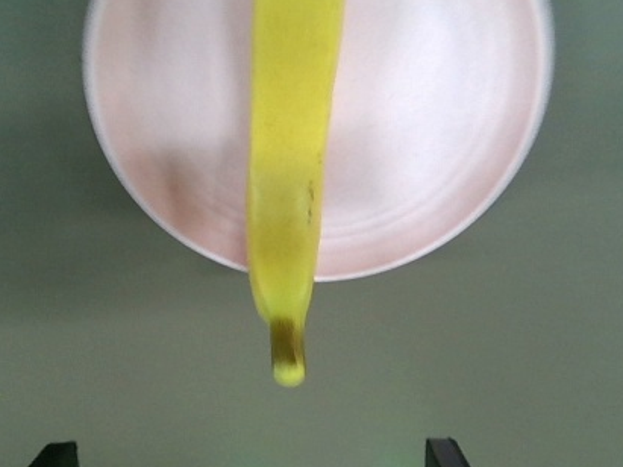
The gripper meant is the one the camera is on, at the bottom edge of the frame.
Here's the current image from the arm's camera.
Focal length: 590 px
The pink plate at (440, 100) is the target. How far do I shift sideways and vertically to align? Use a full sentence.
To face the pink plate head-on, the hand should translate 8.0 cm to the right and 10.9 cm up.
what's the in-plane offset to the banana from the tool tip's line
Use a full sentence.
For the TCP to aim directly at the banana, the required in-plane correction is 1.3 cm to the right and 9.5 cm up.
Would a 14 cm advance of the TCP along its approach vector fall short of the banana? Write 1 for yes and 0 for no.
0
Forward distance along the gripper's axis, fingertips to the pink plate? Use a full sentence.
Depth-wise, along the approach, the pink plate lies in front of the fingers by 11.7 cm.
